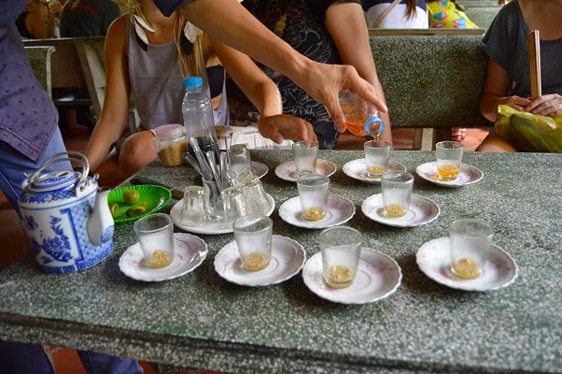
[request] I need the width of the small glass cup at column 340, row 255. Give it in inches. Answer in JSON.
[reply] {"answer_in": 1.7}
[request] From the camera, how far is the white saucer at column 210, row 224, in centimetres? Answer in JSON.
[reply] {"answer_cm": 80.8}
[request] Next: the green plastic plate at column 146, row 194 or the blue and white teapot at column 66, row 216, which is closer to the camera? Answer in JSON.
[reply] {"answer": "blue and white teapot"}
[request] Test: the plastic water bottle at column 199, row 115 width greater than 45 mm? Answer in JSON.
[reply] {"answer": true}
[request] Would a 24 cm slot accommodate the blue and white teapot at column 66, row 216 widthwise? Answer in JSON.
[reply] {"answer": true}
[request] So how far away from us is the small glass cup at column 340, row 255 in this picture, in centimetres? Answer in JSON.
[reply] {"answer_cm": 67.4}
